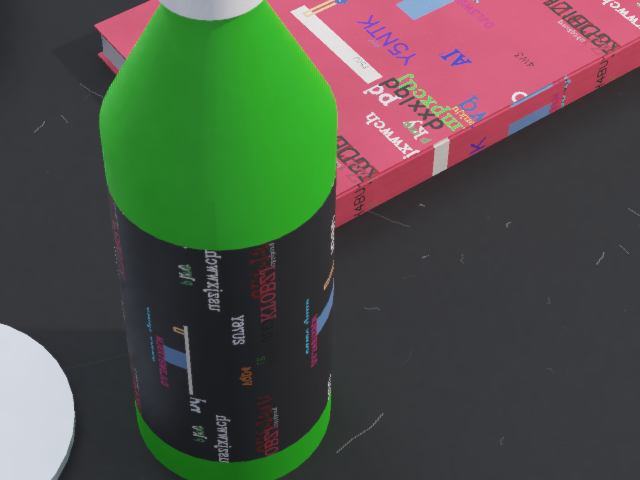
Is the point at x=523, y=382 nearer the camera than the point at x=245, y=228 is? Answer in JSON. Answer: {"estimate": false}
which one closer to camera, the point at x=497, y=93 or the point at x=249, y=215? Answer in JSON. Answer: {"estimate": "point at x=249, y=215"}
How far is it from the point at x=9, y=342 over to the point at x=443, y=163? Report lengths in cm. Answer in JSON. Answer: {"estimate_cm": 17.8}
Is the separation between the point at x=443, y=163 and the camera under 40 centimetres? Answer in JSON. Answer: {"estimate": false}
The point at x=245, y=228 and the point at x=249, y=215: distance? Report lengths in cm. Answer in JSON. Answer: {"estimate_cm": 0.5}
